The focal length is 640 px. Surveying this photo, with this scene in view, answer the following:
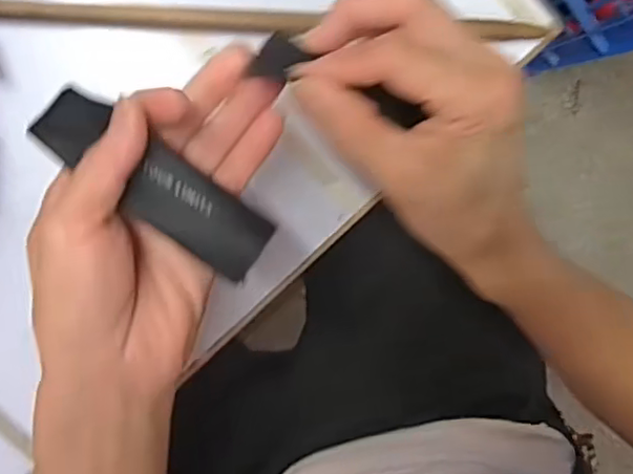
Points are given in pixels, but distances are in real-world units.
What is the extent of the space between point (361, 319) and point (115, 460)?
194mm

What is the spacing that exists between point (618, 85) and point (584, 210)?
0.232 m

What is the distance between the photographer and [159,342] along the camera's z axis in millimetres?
253

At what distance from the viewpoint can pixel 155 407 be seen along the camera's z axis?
0.267m

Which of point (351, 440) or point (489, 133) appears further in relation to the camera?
point (351, 440)

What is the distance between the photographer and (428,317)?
1.338 feet

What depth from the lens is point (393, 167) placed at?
9.50 inches

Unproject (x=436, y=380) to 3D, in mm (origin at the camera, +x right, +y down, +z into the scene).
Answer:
(75, 89, 407)

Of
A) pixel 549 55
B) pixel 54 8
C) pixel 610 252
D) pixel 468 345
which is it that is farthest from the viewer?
pixel 610 252

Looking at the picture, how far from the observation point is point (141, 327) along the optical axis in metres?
0.253

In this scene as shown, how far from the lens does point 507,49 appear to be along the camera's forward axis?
371 millimetres

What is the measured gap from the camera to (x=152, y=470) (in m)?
0.279

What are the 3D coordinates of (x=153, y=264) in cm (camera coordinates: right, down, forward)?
(-6.7, 1.1, 26.5)

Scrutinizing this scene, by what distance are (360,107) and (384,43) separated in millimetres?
26

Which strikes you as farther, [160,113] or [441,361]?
[441,361]

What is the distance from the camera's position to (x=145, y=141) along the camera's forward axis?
0.252m

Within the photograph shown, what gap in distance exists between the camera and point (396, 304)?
412 millimetres

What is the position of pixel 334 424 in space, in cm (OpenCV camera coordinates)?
(1.1, 12.0, 42.1)

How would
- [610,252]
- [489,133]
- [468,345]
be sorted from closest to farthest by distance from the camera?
1. [489,133]
2. [468,345]
3. [610,252]

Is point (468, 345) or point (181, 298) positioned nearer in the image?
point (181, 298)

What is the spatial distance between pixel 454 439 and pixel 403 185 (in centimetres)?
23.0

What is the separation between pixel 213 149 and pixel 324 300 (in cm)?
16.8

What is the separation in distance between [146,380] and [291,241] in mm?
134
